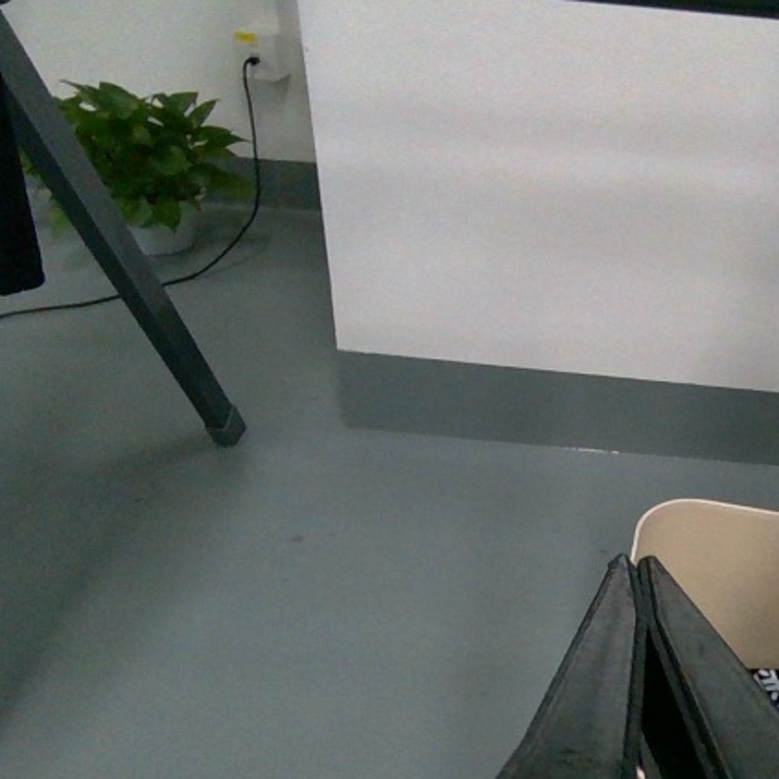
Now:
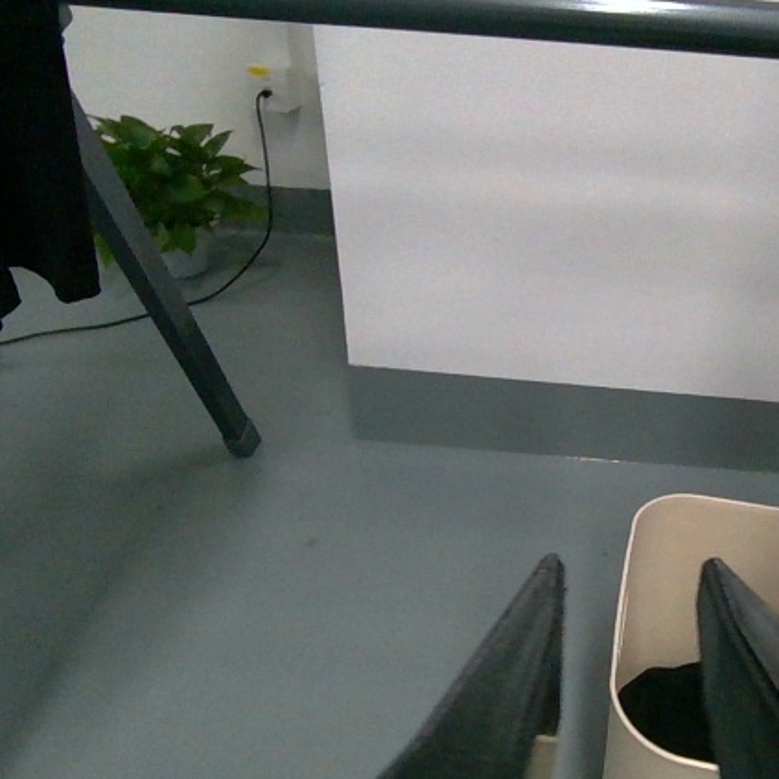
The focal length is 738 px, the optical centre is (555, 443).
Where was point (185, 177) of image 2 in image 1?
[168, 149]
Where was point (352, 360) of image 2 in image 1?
[341, 344]
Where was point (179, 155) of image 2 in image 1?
[162, 125]
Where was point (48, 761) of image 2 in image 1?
[12, 774]
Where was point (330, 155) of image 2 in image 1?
[316, 127]
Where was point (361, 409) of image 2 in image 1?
[351, 396]
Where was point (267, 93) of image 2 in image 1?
[255, 60]
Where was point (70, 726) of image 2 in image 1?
[37, 735]
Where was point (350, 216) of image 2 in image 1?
[338, 193]
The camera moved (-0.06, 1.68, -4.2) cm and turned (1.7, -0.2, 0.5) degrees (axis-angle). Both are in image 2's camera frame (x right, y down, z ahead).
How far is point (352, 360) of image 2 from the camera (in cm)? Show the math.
In image 1: (341, 344)
Lens distortion: small
Without the rotation = (341, 344) rotated by (-1.7, 0.2, -0.5) degrees = (344, 368)
Disparity in x = 344 − 352 = -8 px, too small to triangulate
Depth by eye ≈ 99.5 cm
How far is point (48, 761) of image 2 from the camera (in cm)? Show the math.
In image 1: (12, 774)
Lens distortion: small
Without the rotation = (12, 774) rotated by (-1.7, 0.2, -0.5) degrees = (11, 805)
Disparity in y = 805 − 761 = 44 px
Pixels from centre = 805 − 443 = 362 px
Depth = (focal length × move down − pixels from centre × move ahead) / disparity = (738 × 1.68 − 362 × (-4.2)) / 44 = (1239.84 − (-1520.4)) / 44 = 2760.24 / 44 = 62.7 cm
